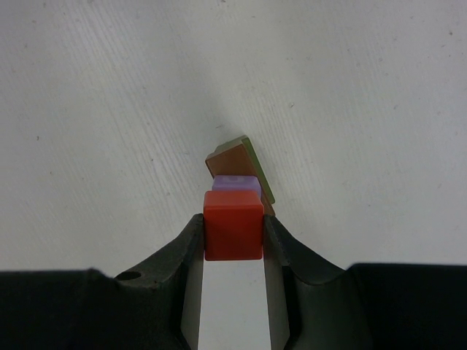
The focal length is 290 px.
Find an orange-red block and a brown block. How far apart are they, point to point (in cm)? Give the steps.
Orange-red block: at (233, 224), depth ≈ 14.1 cm
Brown block: at (232, 159), depth ≈ 19.9 cm
Offset across the image ≈ 3.6 cm
Depth offset = 19.9 - 14.1 = 5.8 cm
Distance = √(offset across the image² + depth offset²) = √(3.6² + 5.8²) = 6.8 cm
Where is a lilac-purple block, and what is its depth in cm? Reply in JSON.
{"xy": [235, 183], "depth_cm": 17.7}
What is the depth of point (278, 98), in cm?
24.9
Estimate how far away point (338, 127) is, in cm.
25.6
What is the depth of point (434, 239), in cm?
28.2
